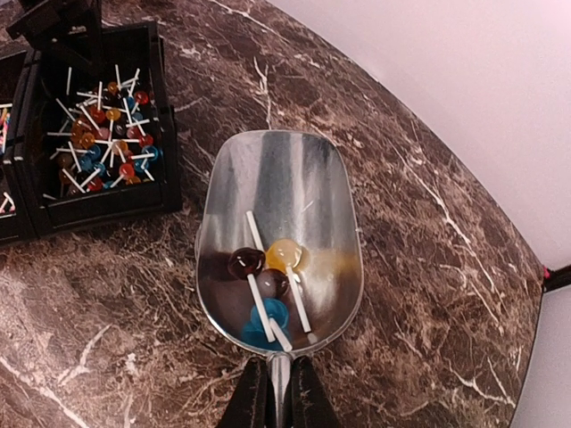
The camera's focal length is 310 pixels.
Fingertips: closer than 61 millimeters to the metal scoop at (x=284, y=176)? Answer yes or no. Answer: no
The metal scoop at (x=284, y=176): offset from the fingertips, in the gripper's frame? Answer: right: 2 millimeters, up: 44 millimeters, forward: 68 millimeters
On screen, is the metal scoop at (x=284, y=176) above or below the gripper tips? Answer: above
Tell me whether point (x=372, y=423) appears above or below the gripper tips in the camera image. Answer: below
